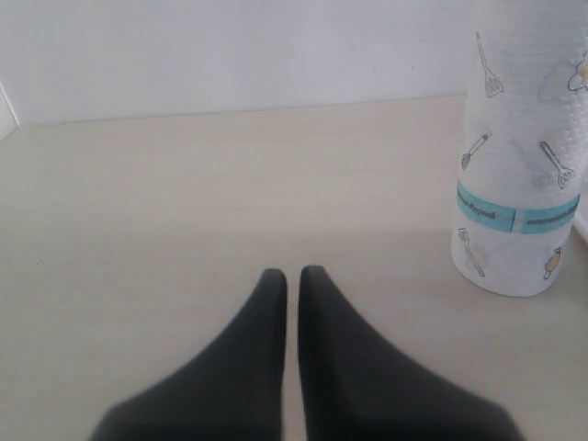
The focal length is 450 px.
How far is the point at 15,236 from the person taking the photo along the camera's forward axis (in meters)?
0.46

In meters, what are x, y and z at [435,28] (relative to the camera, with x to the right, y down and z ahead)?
(0.188, -0.226, 0.601)

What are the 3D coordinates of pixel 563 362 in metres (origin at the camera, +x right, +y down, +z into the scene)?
(0.172, 0.103, 0.289)

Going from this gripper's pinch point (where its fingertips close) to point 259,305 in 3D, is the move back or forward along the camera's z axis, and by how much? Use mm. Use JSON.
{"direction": "back", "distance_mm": 27}

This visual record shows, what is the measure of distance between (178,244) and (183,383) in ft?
1.22

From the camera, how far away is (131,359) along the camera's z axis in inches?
12.65

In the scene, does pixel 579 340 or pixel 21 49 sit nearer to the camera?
pixel 579 340

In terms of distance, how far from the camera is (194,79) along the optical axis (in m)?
0.65

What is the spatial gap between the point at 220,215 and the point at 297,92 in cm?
27.2

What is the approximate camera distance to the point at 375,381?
0.07 meters

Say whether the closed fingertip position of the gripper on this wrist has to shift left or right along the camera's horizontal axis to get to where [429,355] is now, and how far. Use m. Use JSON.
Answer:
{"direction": "right", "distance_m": 0.089}

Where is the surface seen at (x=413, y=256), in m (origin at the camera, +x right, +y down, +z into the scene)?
(0.102, 0.048, 0.382)

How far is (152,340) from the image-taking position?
334 millimetres

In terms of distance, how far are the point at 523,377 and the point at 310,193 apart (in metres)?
0.26

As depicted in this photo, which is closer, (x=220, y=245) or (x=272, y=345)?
(x=272, y=345)

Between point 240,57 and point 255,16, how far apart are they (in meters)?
0.06

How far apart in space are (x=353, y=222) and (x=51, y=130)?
0.50m

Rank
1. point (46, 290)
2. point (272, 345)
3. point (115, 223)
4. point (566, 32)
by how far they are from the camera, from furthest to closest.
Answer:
point (115, 223), point (46, 290), point (566, 32), point (272, 345)

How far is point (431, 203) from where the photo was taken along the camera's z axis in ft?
1.45

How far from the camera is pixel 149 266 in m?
0.40

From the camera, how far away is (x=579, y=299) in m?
0.33

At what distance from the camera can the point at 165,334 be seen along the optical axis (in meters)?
0.34

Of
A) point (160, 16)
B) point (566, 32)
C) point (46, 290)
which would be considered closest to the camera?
point (566, 32)

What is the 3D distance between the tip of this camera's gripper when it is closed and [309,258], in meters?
0.27

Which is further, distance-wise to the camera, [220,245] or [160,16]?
[160,16]

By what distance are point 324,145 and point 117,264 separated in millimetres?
281

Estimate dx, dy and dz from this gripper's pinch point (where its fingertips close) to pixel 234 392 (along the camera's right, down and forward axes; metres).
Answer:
(-0.009, -0.006, -0.059)
